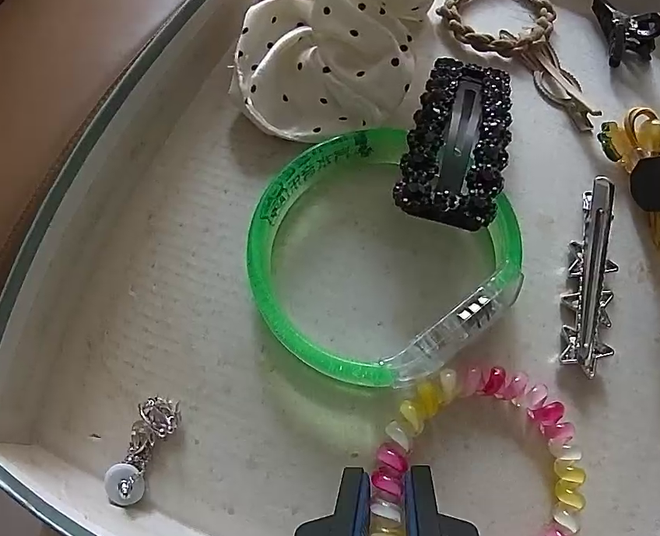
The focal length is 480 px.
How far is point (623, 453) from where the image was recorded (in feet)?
0.388

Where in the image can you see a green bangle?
(301, 346)

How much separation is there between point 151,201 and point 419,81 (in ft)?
0.335

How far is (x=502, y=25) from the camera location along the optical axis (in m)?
0.177

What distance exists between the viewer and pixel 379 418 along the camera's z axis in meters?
0.127

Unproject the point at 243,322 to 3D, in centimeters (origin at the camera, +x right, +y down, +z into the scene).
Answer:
(-2.5, 1.5, 13.8)

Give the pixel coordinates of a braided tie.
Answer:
(497, 14)

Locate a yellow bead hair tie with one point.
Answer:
(645, 137)

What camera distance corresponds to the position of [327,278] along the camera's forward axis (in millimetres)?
141

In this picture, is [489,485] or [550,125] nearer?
[489,485]

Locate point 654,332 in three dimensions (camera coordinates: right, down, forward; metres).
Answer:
(0.106, 0.017, 0.131)

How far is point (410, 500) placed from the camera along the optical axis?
96mm

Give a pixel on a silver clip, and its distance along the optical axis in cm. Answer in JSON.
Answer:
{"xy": [587, 285], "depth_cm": 13.0}

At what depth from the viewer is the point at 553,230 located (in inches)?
5.64

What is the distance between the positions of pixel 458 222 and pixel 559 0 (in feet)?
0.494

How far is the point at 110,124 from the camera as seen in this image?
0.441 feet

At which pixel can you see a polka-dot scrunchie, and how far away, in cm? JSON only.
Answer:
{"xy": [337, 29], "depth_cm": 13.6}

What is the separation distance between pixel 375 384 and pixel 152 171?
0.345 feet

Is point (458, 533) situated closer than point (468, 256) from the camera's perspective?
Yes

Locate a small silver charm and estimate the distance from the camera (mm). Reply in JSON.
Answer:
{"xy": [138, 449], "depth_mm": 125}

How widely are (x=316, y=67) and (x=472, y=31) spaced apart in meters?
0.068

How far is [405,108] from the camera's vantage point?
15.6cm
